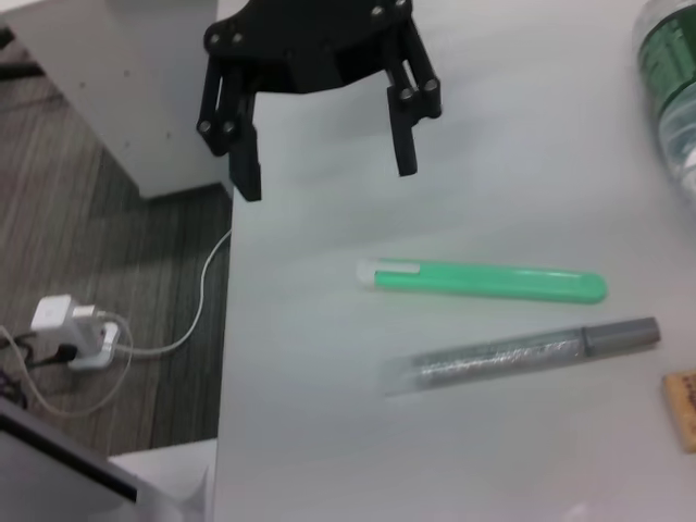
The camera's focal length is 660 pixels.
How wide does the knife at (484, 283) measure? approx. 1.7 cm
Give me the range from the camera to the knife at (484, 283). approx. 34.0 cm
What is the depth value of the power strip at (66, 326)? approx. 127.6 cm
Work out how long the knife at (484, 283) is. approx. 13.0 cm
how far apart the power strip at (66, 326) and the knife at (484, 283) approx. 112.9 cm
